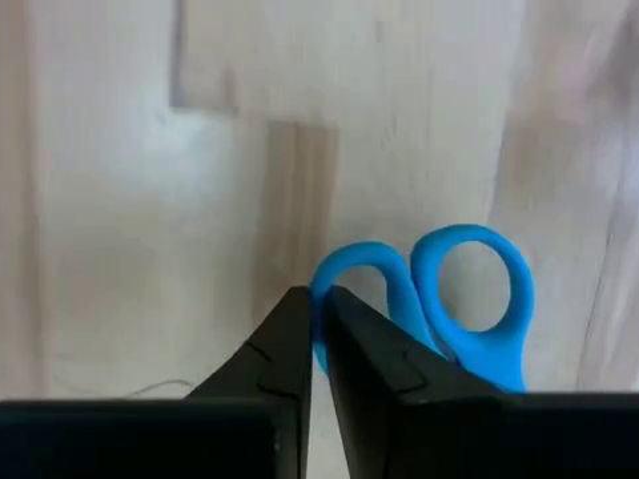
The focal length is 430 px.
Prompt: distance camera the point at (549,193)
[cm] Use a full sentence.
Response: The camera sees the point at (549,193) at a depth of 13.3 centimeters.

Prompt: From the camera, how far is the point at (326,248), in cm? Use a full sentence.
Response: In this image, the depth of the point at (326,248) is roughly 12.6 centimeters.

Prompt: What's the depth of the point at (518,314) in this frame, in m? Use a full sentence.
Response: The z-distance from the camera to the point at (518,314) is 0.121 meters.

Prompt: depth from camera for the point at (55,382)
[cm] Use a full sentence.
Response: The range from the camera to the point at (55,382) is 12.3 centimeters.

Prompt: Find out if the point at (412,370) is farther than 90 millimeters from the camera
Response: Nope.

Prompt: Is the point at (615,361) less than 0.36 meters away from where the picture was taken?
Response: Yep.

